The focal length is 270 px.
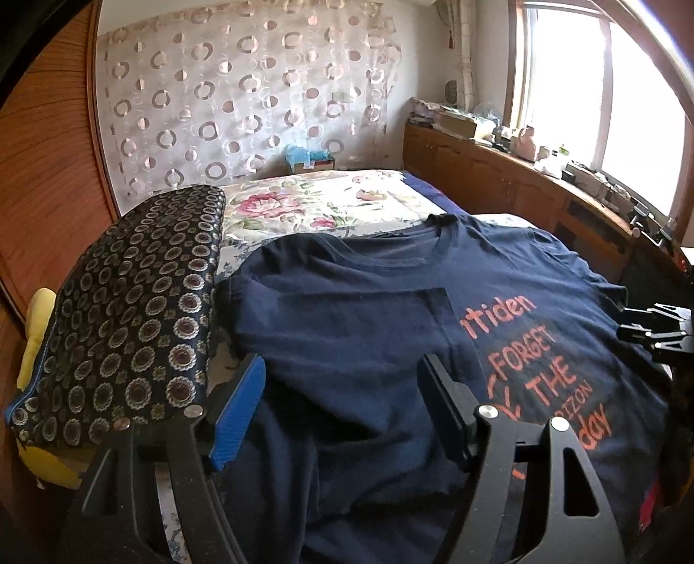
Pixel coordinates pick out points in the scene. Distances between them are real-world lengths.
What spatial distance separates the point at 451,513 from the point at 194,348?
16.6 cm

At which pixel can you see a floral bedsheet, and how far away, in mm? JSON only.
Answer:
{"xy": [321, 200], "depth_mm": 1014}

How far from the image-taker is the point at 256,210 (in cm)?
93.4

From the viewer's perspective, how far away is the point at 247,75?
124.4 cm

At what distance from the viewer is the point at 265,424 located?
13.9 centimetres

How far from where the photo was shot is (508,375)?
172 millimetres

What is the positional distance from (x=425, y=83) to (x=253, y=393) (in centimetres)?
244.5

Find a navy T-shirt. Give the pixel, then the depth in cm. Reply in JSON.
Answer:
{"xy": [369, 313], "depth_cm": 21.7}

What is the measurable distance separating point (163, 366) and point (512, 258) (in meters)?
0.37

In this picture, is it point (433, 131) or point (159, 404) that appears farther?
point (433, 131)

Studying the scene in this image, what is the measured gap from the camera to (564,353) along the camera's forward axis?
0.18m

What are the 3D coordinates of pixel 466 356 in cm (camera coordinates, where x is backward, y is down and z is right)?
(-17.7, 4.6, 9.2)

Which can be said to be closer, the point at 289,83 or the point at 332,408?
the point at 332,408

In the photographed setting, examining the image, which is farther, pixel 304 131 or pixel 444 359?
pixel 304 131

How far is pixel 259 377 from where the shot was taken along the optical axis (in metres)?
0.11

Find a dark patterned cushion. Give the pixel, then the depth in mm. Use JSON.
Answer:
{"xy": [126, 313], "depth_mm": 128}

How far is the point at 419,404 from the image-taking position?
154mm

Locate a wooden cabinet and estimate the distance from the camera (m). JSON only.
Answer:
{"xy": [521, 182], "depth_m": 1.134}

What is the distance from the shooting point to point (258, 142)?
1592 millimetres

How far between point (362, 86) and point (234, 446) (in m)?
2.13

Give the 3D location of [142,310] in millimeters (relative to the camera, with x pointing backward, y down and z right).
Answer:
(-129, 10, -117)
